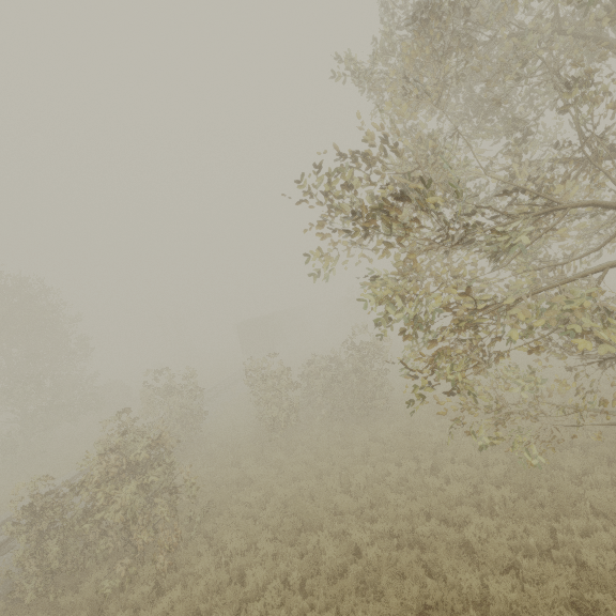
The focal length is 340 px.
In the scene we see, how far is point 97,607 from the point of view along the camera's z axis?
8.66 metres

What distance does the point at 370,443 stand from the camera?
13.8 metres

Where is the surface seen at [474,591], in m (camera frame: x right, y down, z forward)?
(3.39, 5.78, 6.87)

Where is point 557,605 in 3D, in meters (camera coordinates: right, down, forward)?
(4.59, 5.48, 6.16)

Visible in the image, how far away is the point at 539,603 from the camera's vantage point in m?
6.01

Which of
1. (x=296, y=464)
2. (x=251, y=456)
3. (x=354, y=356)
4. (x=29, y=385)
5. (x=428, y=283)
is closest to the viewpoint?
(x=428, y=283)

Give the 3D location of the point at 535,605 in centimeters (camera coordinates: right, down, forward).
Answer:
(412, 540, 609)

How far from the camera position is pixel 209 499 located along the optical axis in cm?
1238

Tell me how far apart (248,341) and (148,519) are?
30.1 meters

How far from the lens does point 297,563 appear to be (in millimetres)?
8482

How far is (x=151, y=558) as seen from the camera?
9.38 meters

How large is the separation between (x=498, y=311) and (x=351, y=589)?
655cm

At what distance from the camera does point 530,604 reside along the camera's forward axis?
241 inches

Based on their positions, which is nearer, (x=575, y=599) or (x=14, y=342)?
(x=575, y=599)

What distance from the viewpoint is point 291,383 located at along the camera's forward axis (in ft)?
52.0

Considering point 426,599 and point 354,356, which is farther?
point 354,356

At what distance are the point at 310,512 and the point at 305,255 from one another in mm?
8487

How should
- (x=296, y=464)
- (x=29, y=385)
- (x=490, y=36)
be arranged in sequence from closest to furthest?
(x=490, y=36) → (x=296, y=464) → (x=29, y=385)

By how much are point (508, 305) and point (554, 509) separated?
6.93 metres

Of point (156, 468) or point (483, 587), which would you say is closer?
point (483, 587)

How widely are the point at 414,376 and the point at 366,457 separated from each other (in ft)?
31.8

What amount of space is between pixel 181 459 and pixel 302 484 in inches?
309

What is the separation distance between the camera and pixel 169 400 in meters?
17.2
